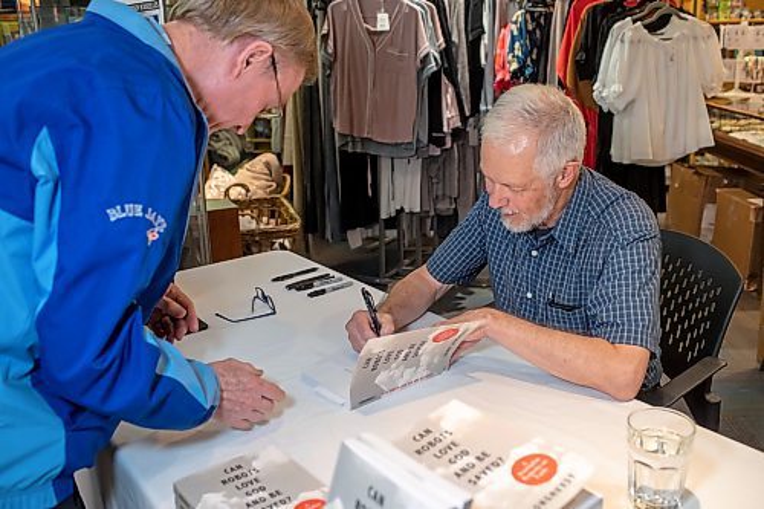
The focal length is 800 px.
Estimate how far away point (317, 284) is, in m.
2.064
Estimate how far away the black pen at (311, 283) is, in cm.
209.0
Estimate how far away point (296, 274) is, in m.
2.139
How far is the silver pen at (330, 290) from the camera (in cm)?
202.3
